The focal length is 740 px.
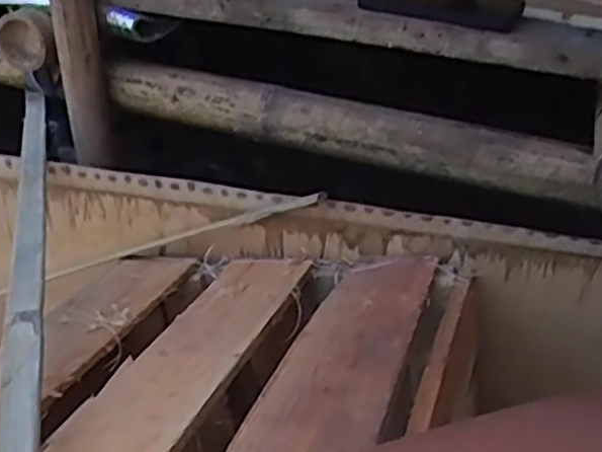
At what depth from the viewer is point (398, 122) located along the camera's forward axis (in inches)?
31.43

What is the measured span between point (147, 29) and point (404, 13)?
28.9 centimetres

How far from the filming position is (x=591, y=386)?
2.286 feet

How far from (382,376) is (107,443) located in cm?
18.5

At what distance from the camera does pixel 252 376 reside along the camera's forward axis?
0.794 metres

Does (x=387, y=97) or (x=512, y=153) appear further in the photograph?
(x=387, y=97)

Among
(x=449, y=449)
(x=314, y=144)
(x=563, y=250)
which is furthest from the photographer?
(x=314, y=144)

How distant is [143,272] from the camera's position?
2.423 ft

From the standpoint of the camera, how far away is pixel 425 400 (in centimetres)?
50.9

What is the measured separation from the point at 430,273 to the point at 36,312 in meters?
0.337

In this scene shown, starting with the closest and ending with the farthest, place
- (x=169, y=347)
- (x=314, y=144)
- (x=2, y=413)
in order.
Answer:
1. (x=2, y=413)
2. (x=169, y=347)
3. (x=314, y=144)

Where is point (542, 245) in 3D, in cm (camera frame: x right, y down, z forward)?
(21.8, 1.8, 66.7)

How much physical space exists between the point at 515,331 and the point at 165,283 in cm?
33.7

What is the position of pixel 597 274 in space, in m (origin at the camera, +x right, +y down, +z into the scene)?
(0.265, 0.043, 0.659)

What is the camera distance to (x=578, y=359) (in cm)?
69.2

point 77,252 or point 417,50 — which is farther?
point 77,252

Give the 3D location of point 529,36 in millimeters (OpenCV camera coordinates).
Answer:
(230, -190, 743)

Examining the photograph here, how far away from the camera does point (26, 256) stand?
61.3 centimetres

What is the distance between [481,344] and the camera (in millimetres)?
692

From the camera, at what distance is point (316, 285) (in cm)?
72.4

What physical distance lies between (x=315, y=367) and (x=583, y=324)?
0.293 m

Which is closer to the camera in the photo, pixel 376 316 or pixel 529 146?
pixel 376 316

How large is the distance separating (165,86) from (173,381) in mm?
448
